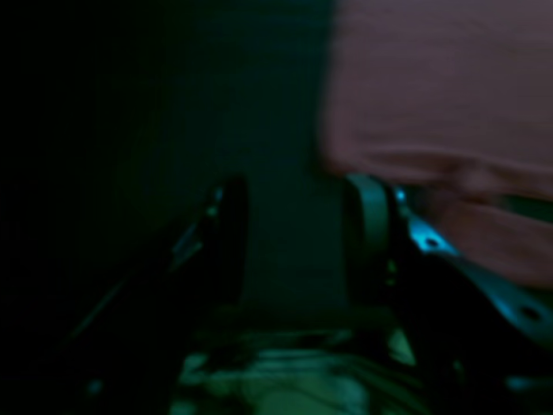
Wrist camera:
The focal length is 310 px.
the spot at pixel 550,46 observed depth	26.4 cm.
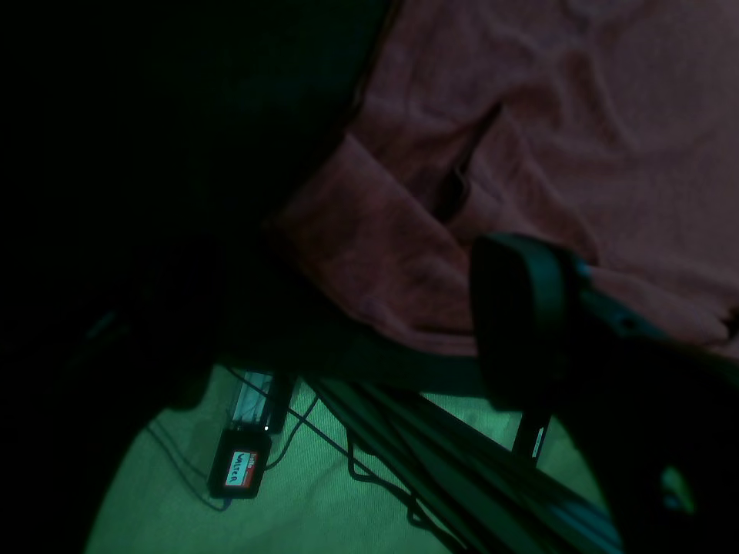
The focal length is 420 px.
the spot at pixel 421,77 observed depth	14.9 cm.
